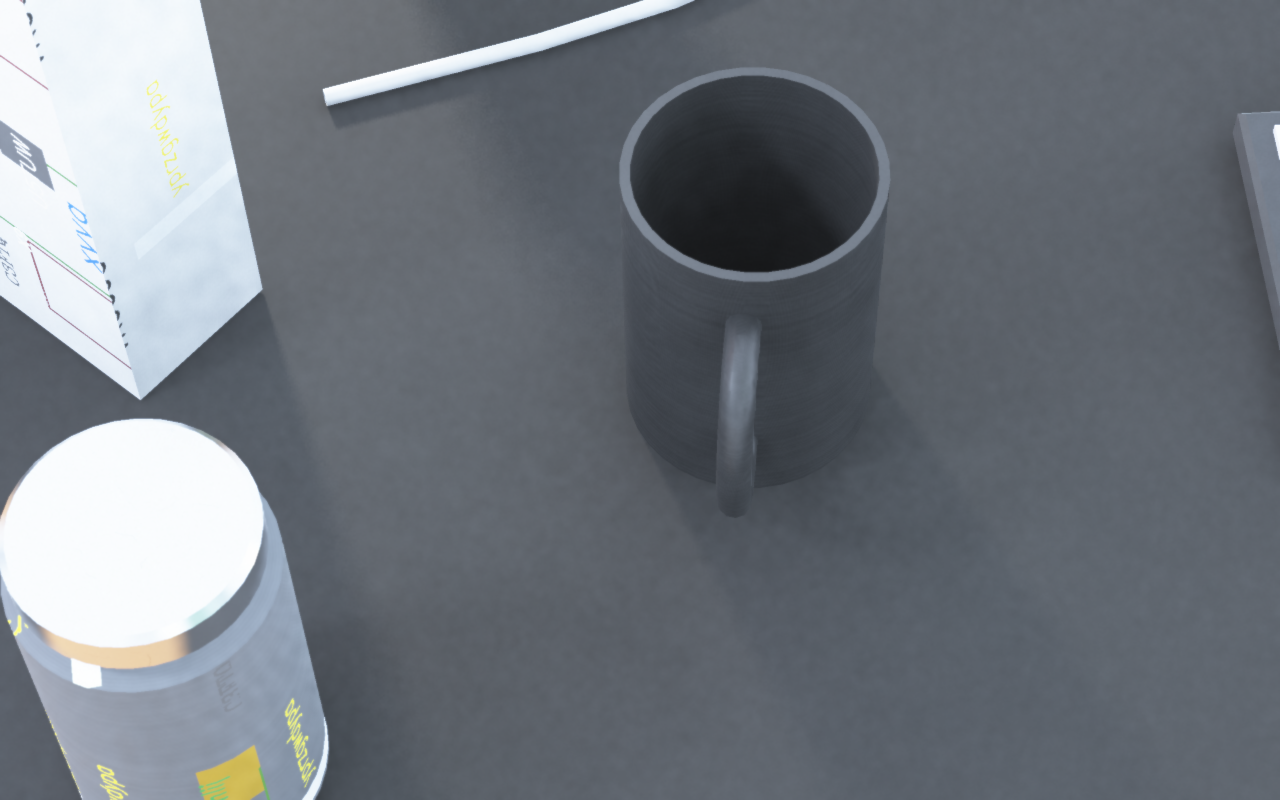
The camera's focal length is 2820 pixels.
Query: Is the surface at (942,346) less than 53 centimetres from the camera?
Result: No
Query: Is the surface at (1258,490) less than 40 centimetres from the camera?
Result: No
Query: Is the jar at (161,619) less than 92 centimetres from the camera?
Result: Yes
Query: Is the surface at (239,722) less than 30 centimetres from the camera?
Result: No
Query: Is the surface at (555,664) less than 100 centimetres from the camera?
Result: Yes
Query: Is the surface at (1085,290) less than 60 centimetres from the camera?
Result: No
